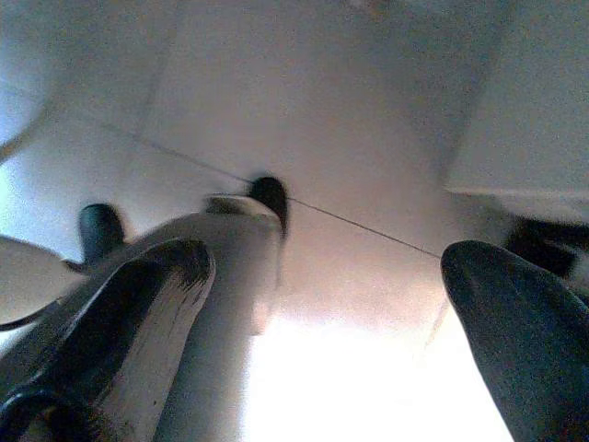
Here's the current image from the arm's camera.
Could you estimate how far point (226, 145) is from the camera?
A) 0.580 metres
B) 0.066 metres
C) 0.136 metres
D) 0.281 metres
A
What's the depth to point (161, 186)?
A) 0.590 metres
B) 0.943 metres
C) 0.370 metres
A
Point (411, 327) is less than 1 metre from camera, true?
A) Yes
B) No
A
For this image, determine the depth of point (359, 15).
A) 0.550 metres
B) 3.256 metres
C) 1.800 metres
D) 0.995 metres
A
